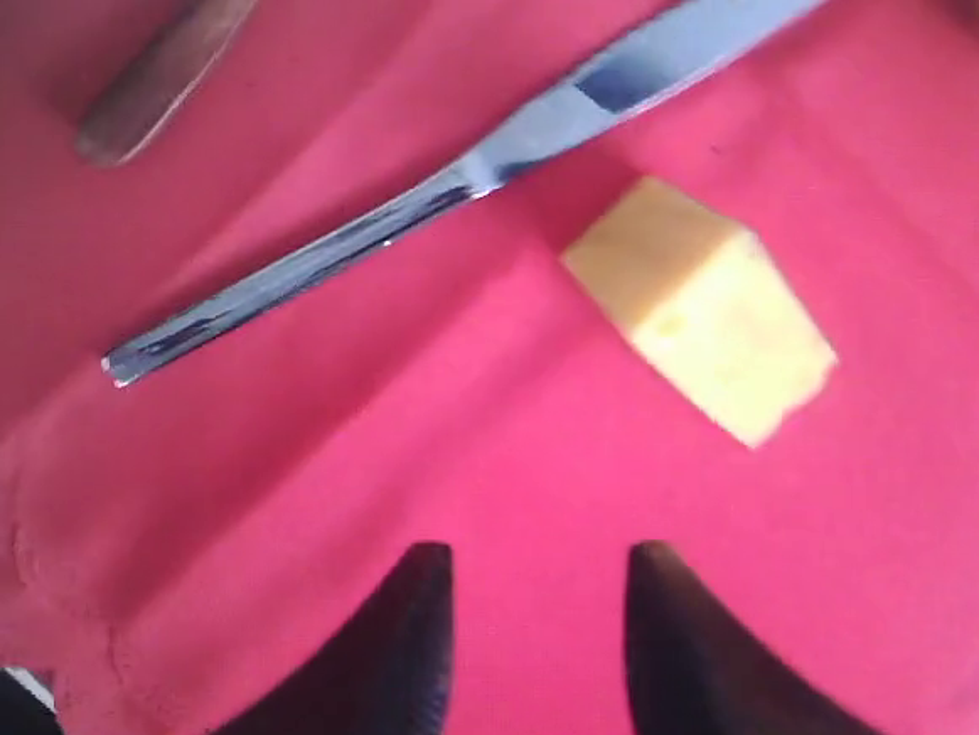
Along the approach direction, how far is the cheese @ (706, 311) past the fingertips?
About 7.2 cm, forward only.

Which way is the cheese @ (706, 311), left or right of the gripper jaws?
Right, judging by the image.

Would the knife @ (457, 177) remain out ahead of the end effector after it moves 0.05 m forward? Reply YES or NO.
YES

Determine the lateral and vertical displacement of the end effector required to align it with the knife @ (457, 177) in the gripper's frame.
Go 2.0 cm left and 4.6 cm up.

